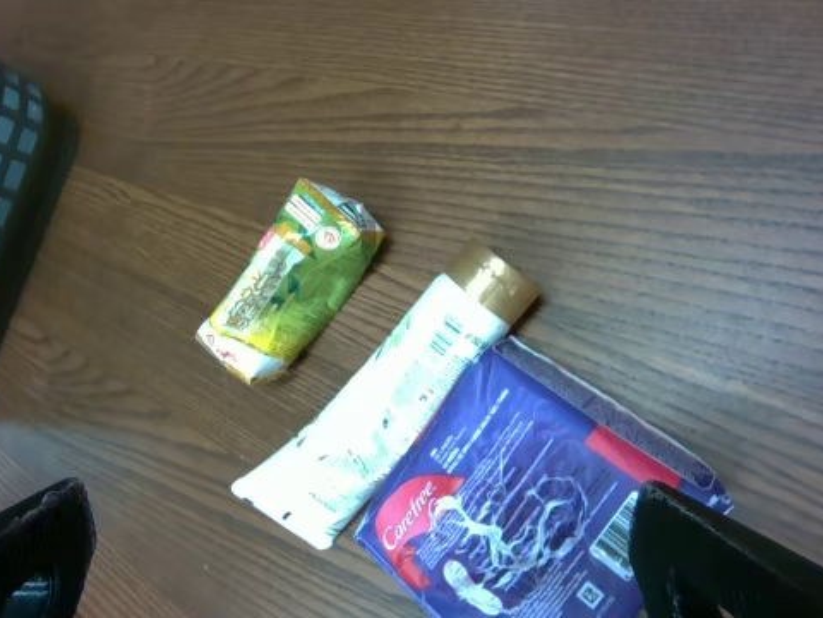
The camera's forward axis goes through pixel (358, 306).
With axes x right, y down, z forward, give the vector in m that goes from the camera to the barcode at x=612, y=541.
0.106, 0.098, 0.231
What is the position of the white tube in m, measured from the camera along the axes x right, y down, z forward?
-0.026, 0.102, 0.319
